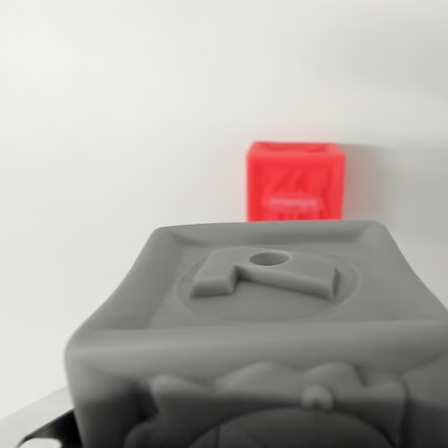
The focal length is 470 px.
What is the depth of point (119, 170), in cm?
30.9
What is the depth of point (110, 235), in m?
0.32
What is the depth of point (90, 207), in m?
0.32
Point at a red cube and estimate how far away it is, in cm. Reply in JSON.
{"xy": [295, 181], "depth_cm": 26.1}
